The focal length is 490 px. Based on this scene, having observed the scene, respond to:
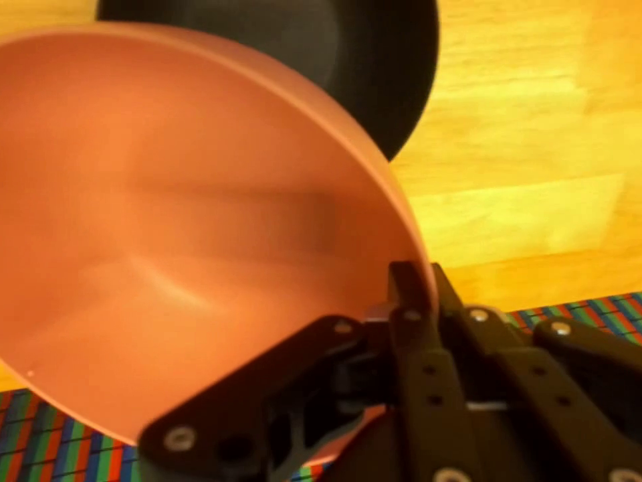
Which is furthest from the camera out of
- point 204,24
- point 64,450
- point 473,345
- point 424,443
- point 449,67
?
point 64,450

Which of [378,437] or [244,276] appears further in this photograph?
[244,276]

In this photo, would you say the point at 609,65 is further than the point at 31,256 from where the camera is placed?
Yes

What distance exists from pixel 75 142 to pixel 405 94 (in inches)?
7.36

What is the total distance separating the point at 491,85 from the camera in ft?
1.141

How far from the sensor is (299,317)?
21.9cm

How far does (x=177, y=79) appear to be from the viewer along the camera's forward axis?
16.1 centimetres

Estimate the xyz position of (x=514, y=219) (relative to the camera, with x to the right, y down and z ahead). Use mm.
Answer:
(166, -19, 421)

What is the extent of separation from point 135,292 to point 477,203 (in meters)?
0.284

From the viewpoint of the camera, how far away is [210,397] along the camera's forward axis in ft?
0.313

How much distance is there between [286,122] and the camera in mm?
170

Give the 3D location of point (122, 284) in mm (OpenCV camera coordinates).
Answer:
(-87, 19, 216)

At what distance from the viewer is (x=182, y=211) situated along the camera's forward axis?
0.211m

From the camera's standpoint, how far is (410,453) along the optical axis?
7.4 centimetres

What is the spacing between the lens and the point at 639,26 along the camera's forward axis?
347 millimetres

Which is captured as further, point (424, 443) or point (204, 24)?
point (204, 24)

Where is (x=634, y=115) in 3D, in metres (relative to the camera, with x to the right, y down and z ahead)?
(0.249, -0.099, 0.387)

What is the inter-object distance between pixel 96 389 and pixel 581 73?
370 mm

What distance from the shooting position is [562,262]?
1.515 feet

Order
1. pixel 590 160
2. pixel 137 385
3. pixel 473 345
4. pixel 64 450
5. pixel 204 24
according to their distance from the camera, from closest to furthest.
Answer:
pixel 473 345 < pixel 137 385 < pixel 204 24 < pixel 590 160 < pixel 64 450

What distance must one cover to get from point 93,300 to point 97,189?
0.158ft

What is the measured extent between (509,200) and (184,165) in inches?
11.81
